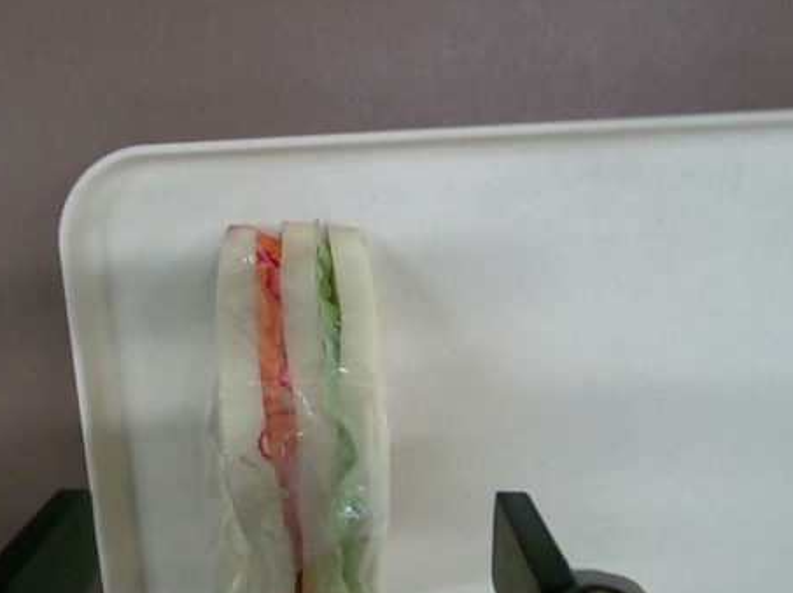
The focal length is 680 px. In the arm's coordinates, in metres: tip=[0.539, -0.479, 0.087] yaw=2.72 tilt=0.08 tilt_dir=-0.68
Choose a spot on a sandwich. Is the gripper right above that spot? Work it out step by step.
Sandwich: pixel (303, 450)
Going straight down, the gripper lands at: (316, 448)
Gap right in the image ~ -0.004 m
Gap up in the image ~ -0.001 m
Image right, in the arm's axes = (cos(yaw), sin(yaw)) = (cos(2.72), sin(2.72)) = (-0.912, 0.409)
Image up, in the arm's axes = (-sin(yaw), cos(yaw)) = (-0.409, -0.912)
Move = gap right * image right + gap up * image up = -0.004 * (-0.912, 0.409) + (-0.001) * (-0.409, -0.912) = (0.004, -0.001) m
New position = tip + move = (0.539, -0.479) + (0.004, -0.001) = (0.543, -0.480) m
Distance to move = sqrt(0.004**2 + (-0.001)**2) = 0.004 m
Lined up (within 0.02 m)? 0.004 < 0.02, so yes
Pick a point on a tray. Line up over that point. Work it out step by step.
Tray: pixel (660, 347)
Going straight down, the gripper lands at: (316, 448)
Gap right in the image ~ 0.116 m
Gap up in the image ~ 0.018 m
Image right, in the arm's axes = (cos(yaw), sin(yaw)) = (cos(2.72), sin(2.72)) = (-0.912, 0.409)
Image up, in the arm's axes = (-sin(yaw), cos(yaw)) = (-0.409, -0.912)
Move = gap right * image right + gap up * image up = 0.116 * (-0.912, 0.409) + 0.018 * (-0.409, -0.912) = (-0.113, 0.031) m
New position = tip + move = (0.539, -0.479) + (-0.113, 0.031) = (0.426, -0.448) m
Distance to move = sqrt((-0.113)**2 + 0.031**2) = 0.117 m
Lined up to begin with (within 0.02 m)? 0.117 >= 0.02, so no
